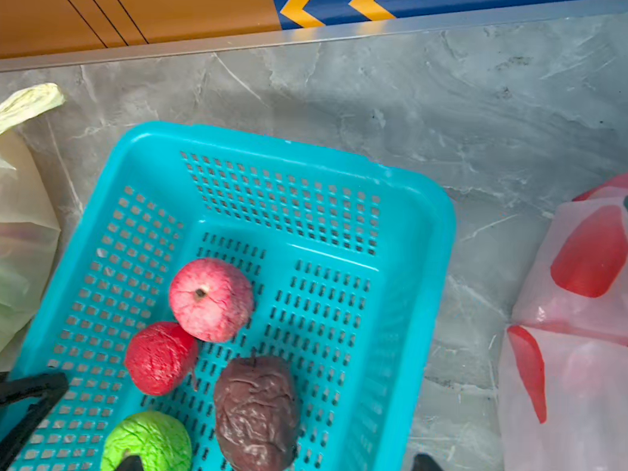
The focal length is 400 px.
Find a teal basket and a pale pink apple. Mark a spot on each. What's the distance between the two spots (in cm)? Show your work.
Teal basket: at (333, 228), depth: about 33.6 cm
Pale pink apple: at (210, 292), depth: about 32.2 cm
Offset in the image plane: about 11.1 cm
Depth offset = 33.6 - 32.2 = 1.4 cm
Total distance = sqrt(offset in the image plane^2 + depth offset^2) = sqrt(11.1^2 + 1.4^2) = 11.2 cm
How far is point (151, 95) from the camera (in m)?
0.514
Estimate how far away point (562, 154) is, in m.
0.343
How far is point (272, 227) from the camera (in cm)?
38.3
